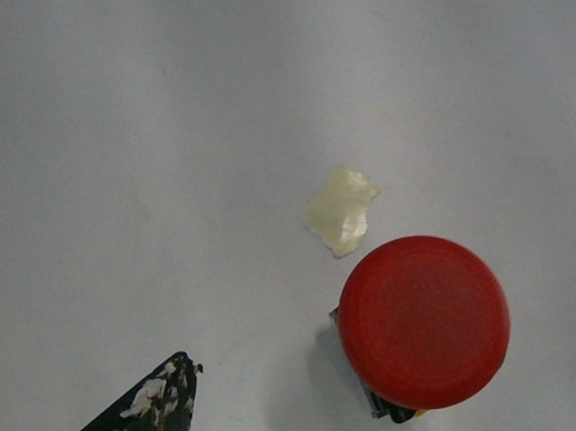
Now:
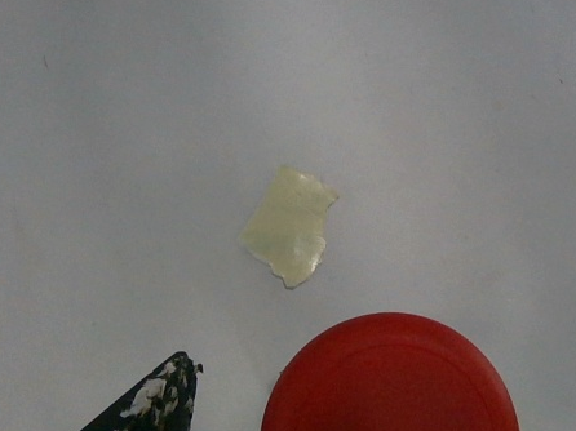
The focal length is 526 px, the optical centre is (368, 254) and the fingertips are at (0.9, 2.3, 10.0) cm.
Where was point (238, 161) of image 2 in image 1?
[304, 159]
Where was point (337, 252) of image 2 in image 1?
[376, 233]
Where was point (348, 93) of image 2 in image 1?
[392, 115]
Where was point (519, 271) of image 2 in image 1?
[519, 263]
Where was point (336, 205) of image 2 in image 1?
[378, 198]
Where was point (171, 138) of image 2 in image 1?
[253, 139]
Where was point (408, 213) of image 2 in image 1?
[434, 209]
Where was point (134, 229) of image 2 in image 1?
[221, 204]
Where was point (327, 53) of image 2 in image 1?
[378, 84]
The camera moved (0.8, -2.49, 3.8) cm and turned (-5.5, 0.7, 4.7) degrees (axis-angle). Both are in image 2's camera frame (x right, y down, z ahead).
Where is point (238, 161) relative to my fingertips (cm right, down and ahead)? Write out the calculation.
Match in image 1: (304, 159)
Lens distortion: small
Corrected for the turn = (304, 159) rotated by (5.5, -0.7, -4.7) degrees = (286, 112)
Parallax in y = 112 - 161 = -49 px
Pixels from centre = 112 - 254 = -142 px
Depth = (focal length * move down - pixels from centre * move ahead) / parallax = (526 * (-2.49) - (-142) * 3.8) / (-49) = (-1309.74 - (-539.6)) / (-49) = -770.14 / (-49) = 15.7 cm
Right of the camera = (x - centre x) * depth / focal length = (238 - 368) * 15.7 / 526 = -3.9 cm
Down from the camera = (y - centre y) * depth / focal length = (161 - 254) * 15.7 / 526 = -2.8 cm
From the fingertips = (right, down, depth) - fingertips = (-3.9, -2.8, 15.7) - (0.9, 2.3, 10.0) = (-4.8, -5.1, 5.7) cm
Between the fingers? no
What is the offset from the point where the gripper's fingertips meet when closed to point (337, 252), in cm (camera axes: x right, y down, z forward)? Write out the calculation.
Match in image 1: (376, 233)
Lens distortion: small
Corrected for the turn = (376, 233) rotated by (5.5, -0.7, -4.7) degrees = (366, 182)
Parallax in y = 182 - 252 = -70 px
Pixels from centre = 182 - 254 = -72 px
Depth = (focal length * move down - pixels from centre * move ahead) / parallax = (526 * (-2.49) - (-72) * 3.8) / (-70) = (-1309.74 - (-273.6)) / (-70) = -1036.14 / (-70) = 14.8 cm
Right of the camera = (x - centre x) * depth / focal length = (337 - 368) * 14.8 / 526 = -0.9 cm
Down from the camera = (y - centre y) * depth / focal length = (252 - 254) * 14.8 / 526 = -0.1 cm
From the fingertips = (right, down, depth) - fingertips = (-0.9, -0.1, 14.8) - (0.9, 2.3, 10.0) = (-1.8, -2.4, 4.8) cm
Between the fingers? no
